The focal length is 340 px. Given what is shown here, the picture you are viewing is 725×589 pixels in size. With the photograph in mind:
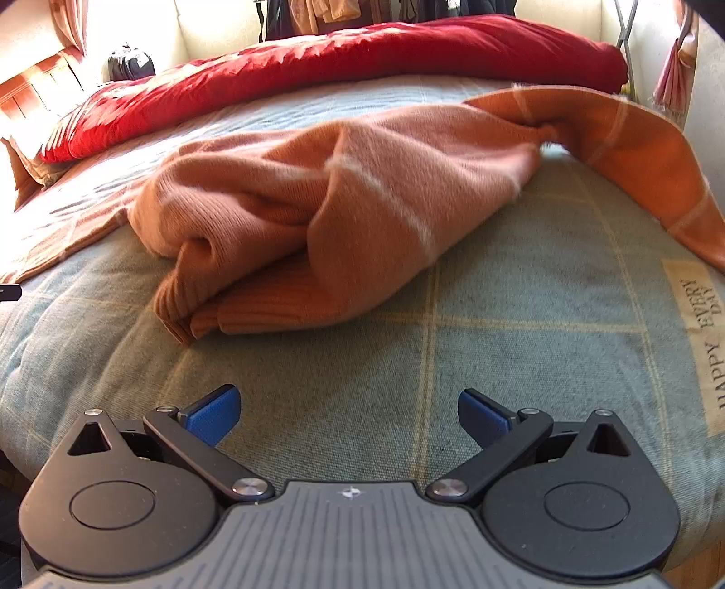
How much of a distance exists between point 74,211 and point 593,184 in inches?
32.38

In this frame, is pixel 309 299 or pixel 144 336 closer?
pixel 309 299

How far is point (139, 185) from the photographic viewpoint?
0.411 metres

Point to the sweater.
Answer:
[345, 204]

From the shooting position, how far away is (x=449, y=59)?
0.538 meters

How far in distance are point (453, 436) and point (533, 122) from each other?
0.334 meters

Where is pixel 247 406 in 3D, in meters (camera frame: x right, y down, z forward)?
(-0.060, 0.054, 0.182)

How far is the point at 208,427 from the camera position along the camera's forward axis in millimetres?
100

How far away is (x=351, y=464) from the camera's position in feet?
0.518

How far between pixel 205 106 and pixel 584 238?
806 mm

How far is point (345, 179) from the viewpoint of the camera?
0.157 meters

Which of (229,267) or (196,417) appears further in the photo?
(229,267)

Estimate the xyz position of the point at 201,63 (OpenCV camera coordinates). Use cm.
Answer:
(-54.5, -90.4, 88.6)

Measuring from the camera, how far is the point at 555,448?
77mm

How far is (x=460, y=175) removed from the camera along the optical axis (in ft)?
0.615

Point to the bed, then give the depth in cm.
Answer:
(521, 363), 17.5 cm

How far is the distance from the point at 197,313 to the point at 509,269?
21.0 cm

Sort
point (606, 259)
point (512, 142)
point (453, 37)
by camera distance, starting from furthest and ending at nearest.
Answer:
point (453, 37) > point (512, 142) > point (606, 259)

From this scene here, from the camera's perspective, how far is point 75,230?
1.232ft
